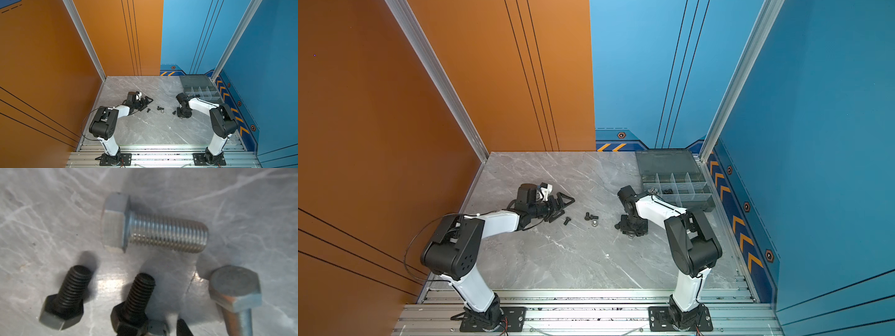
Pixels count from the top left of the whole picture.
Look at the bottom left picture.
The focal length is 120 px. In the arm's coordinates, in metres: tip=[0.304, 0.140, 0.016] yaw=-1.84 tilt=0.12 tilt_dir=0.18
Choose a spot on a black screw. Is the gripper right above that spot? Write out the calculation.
Black screw: at (133, 301)
Going straight down, the gripper lands at: (153, 326)
Error right in the picture ≈ -0.012 m
Error up in the picture ≈ 0.029 m
Picture right, in the arm's axes = (cos(yaw), sin(yaw)) = (cos(-1.84), sin(-1.84)) = (-0.266, -0.964)
Picture up, in the arm's axes = (-sin(yaw), cos(yaw)) = (0.964, -0.266)
Move = error right · picture right + error up · picture up = -0.012 · (-0.266, -0.964) + 0.029 · (0.964, -0.266) = (0.031, 0.004) m
Goal = tip + move = (0.304, 0.140) + (0.031, 0.004) = (0.335, 0.144) m
Distance to move = √(0.031² + 0.004²) = 0.031 m
Lined up (within 0.02 m)? 0.031 ≥ 0.02, so no
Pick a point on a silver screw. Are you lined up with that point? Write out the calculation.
Silver screw: at (236, 299)
Going straight down, the gripper lands at: (153, 326)
Error right in the picture ≈ 0.043 m
Error up in the picture ≈ 0.040 m
Picture right, in the arm's axes = (cos(yaw), sin(yaw)) = (cos(-1.84), sin(-1.84)) = (-0.266, -0.964)
Picture up, in the arm's axes = (-sin(yaw), cos(yaw)) = (0.964, -0.266)
Move = error right · picture right + error up · picture up = 0.043 · (-0.266, -0.964) + 0.040 · (0.964, -0.266) = (0.027, -0.052) m
Goal = tip + move = (0.304, 0.140) + (0.027, -0.052) = (0.331, 0.088) m
Distance to move = √(0.027² + (-0.052)²) = 0.059 m
Lined up (within 0.02 m)? 0.059 ≥ 0.02, so no
